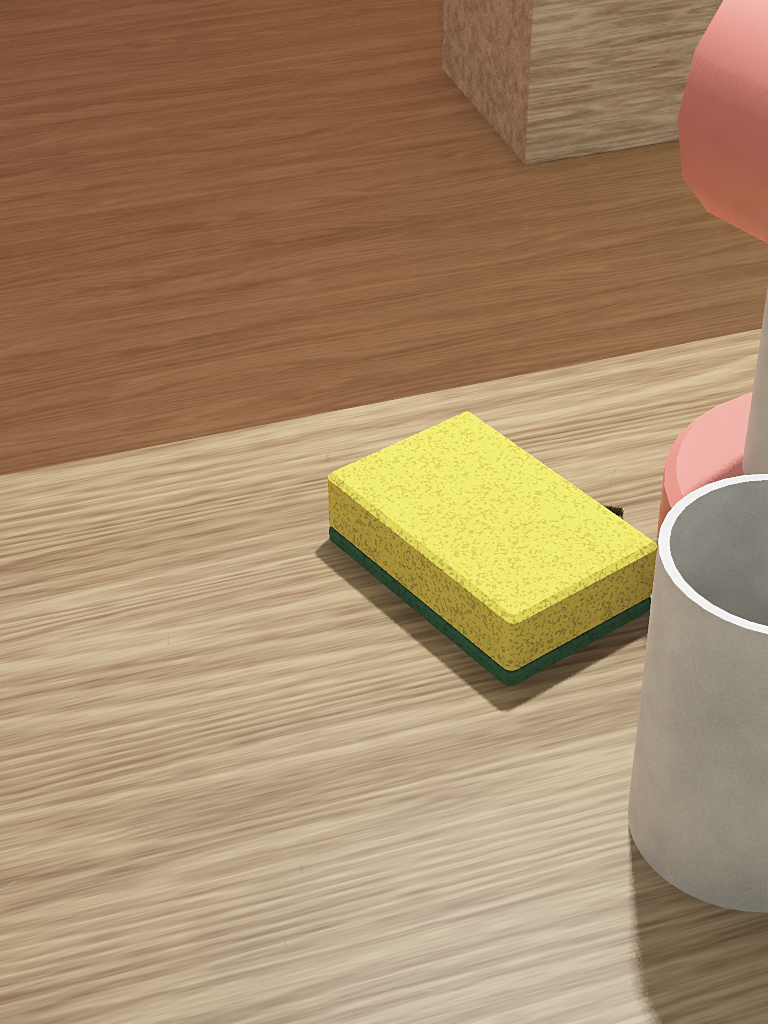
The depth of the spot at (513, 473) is sixty-seven centimetres.
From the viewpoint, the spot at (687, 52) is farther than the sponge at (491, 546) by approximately one hundred ninety-seven centimetres.
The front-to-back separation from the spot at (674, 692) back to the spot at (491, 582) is ten centimetres.
